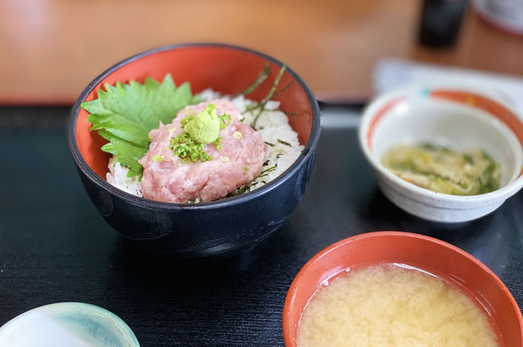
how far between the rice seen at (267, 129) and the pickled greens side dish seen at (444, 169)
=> Somewhere around 0.116 m.
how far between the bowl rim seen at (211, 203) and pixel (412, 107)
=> Somewhere around 0.192 m.
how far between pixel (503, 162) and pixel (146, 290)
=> Somewhere around 0.230 m.
